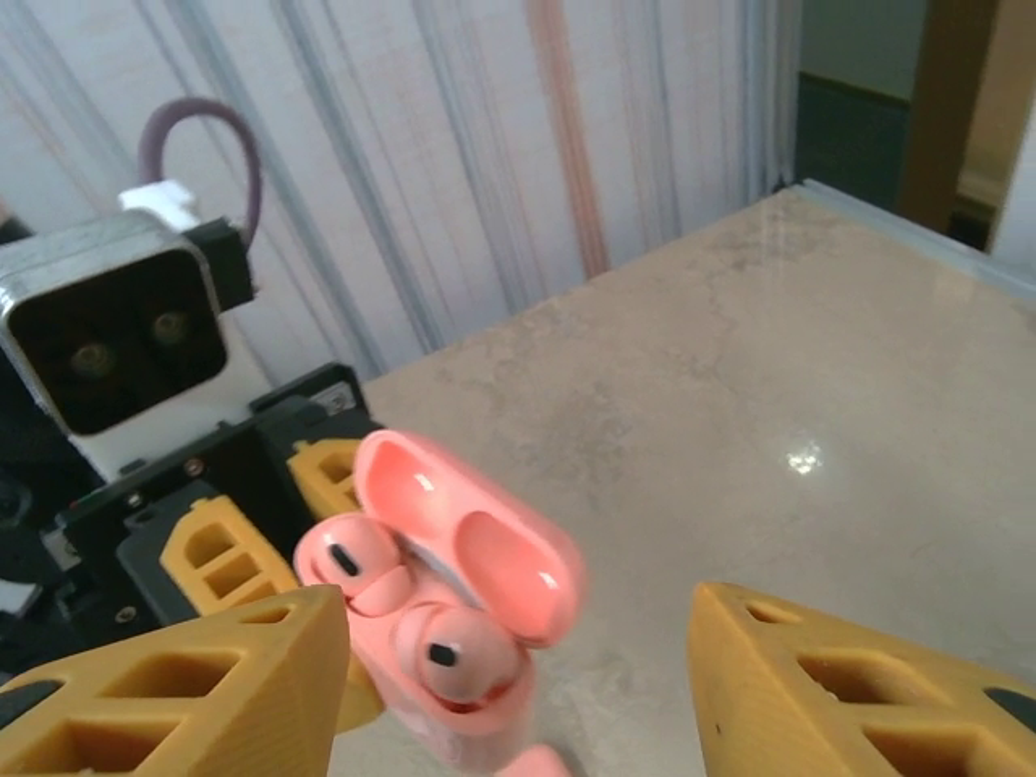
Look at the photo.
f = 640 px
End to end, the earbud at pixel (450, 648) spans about 0.8 in.
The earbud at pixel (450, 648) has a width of 0.6 in.
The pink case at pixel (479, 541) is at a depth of 4.8 in.
